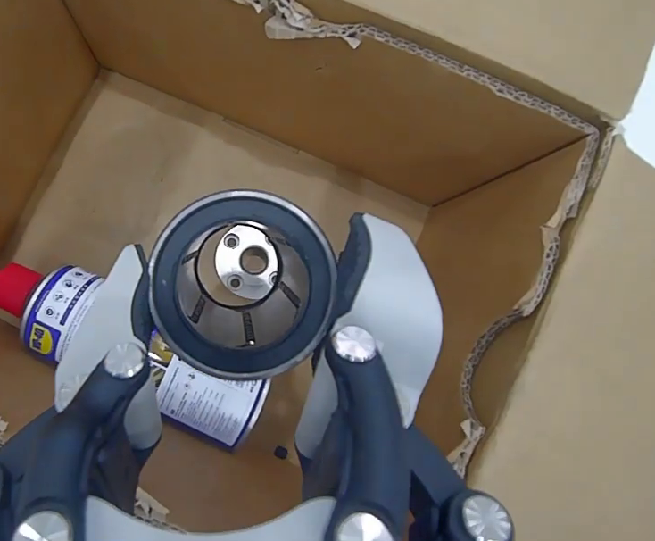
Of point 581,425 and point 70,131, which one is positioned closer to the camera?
point 581,425

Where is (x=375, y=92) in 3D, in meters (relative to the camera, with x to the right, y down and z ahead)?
(0.024, -0.094, 0.233)

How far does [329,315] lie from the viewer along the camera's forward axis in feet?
0.338

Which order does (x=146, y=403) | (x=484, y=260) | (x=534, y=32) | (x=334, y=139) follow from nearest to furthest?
(x=146, y=403) < (x=534, y=32) < (x=484, y=260) < (x=334, y=139)

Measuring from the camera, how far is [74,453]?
0.067m

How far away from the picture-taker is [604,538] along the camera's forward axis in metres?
0.206

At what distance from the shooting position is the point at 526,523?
19.4cm

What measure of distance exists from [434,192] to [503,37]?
0.458 ft

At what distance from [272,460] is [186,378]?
97 mm

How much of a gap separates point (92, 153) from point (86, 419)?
29.4cm

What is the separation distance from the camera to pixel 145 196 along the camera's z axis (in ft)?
1.015

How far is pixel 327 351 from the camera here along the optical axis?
0.090 meters

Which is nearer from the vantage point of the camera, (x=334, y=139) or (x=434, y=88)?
(x=434, y=88)

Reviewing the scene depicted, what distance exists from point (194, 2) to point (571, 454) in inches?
10.65

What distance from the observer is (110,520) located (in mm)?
59

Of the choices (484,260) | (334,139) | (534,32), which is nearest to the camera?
(534,32)

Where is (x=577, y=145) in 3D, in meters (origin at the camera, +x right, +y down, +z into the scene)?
(0.111, -0.057, 0.214)

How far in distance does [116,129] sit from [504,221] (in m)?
0.279

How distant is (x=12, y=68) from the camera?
8.34 inches

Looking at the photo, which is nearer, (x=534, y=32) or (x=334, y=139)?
(x=534, y=32)

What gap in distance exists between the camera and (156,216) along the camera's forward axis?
311 millimetres

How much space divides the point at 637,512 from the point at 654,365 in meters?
0.064

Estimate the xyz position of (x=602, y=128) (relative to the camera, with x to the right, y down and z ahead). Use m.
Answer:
(0.119, -0.063, 0.209)
